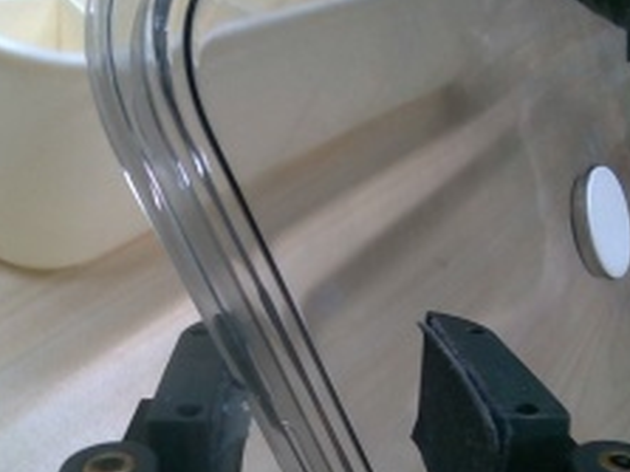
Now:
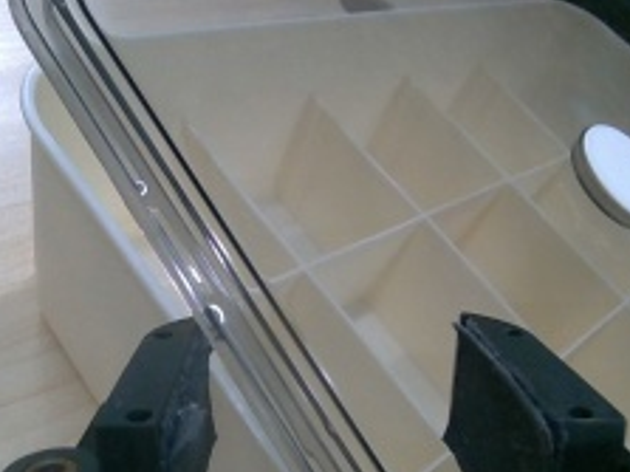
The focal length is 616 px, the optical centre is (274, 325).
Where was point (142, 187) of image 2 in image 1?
moved
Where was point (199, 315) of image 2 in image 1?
moved
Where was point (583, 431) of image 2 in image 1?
on the gripper
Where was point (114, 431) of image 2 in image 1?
on the gripper
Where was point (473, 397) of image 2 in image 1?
on the gripper
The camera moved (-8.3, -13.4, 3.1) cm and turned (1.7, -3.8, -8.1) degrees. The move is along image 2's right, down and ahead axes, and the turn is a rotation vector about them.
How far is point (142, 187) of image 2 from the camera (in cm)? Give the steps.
Match in image 1: it moved, so can't triangulate
Estimated depth ≈ 9.6 cm
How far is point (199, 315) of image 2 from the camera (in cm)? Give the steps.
Match in image 1: it moved, so can't triangulate
Estimated depth ≈ 9.6 cm
